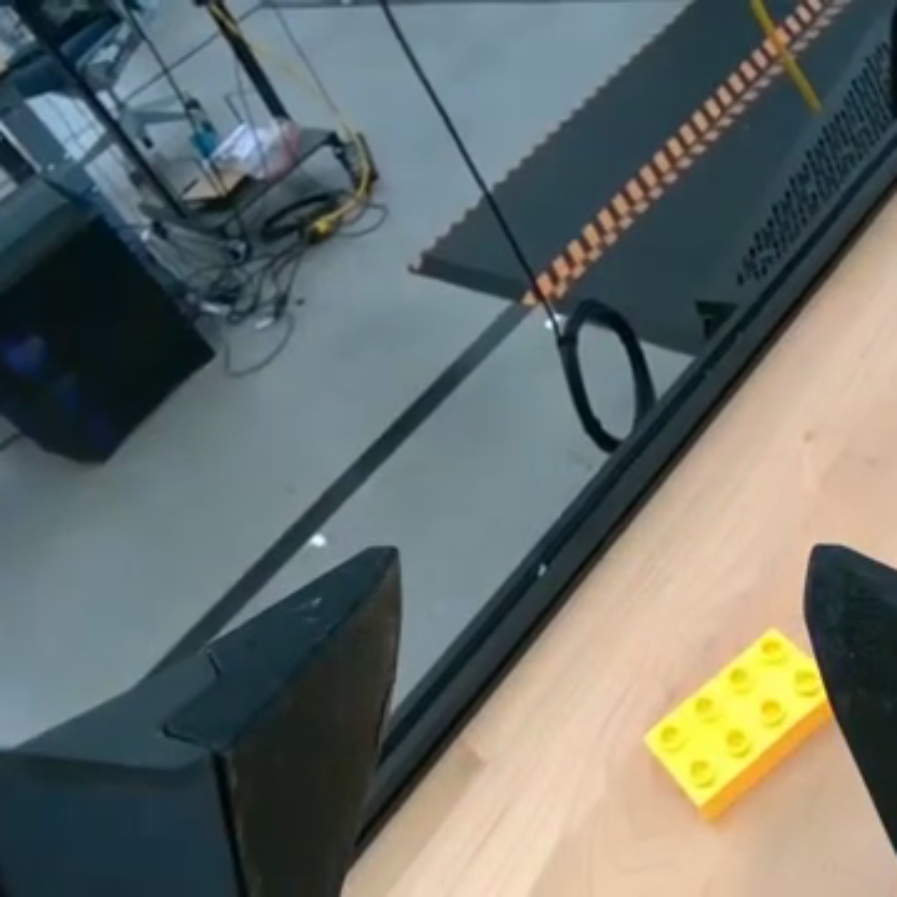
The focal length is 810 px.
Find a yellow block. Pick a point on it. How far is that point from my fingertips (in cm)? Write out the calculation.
Where the fingertips would meet: at (602, 597), depth ~ 11.0 cm
Yellow block: at (738, 718), depth ~ 28.0 cm
Forward = object depth - fingertip depth = 28.0 - 11.0 = 17.0 cm
Right of the fingertips ~ 6.3 cm
Down from the fingertips ~ 7.2 cm
Straight-line distance = sqrt(forward**2 + right**2 + down**2) = sqrt(17.0**2 + 6.3**2 + 7.2**2) = 19.5 cm
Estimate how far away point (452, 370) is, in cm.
184.7
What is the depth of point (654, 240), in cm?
188.9
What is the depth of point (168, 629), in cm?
163.1
